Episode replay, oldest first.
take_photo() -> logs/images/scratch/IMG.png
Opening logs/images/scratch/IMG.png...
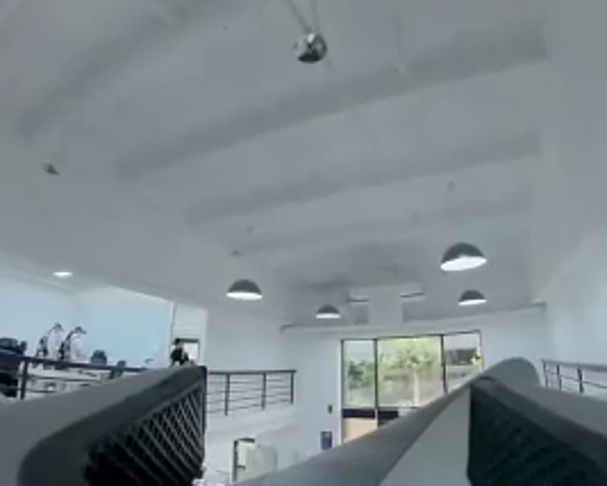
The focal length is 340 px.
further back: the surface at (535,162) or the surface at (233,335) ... The surface at (233,335).
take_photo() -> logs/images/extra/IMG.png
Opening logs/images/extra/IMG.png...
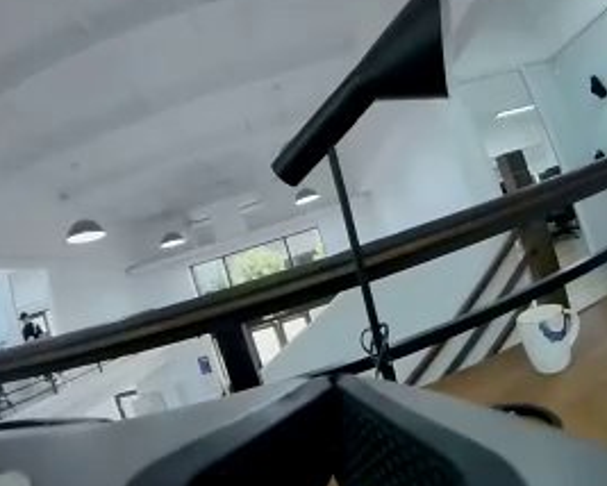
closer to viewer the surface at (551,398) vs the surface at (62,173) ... The surface at (551,398).
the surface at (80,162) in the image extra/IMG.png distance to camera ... 15.1 feet.
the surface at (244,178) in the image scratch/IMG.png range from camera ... 14.9 feet.
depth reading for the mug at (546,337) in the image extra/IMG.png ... 1.5 feet.
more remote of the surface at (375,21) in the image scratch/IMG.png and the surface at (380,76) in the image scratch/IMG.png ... The surface at (380,76) in the image scratch/IMG.png.
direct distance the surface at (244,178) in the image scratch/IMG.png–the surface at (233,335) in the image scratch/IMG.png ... 12.3 feet.
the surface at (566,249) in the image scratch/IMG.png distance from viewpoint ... 11.1 feet.
